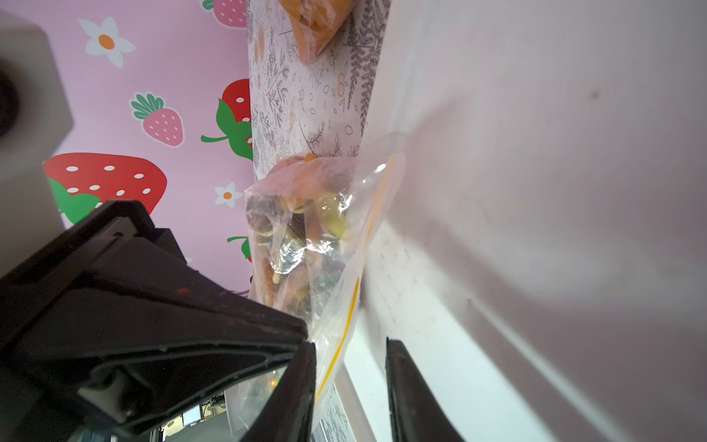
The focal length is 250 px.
### Would you say the orange-filled bag seen at [317, 27] sits under 0.2 metres away from the camera?
Yes

### What's the range from the camera to pixel [363, 346]?
0.176 metres

### how far is it pixel [529, 394] to the orange-filled bag seen at [317, 27]
0.184 metres

### What's the range from the camera to pixel [74, 151]?
0.440 metres

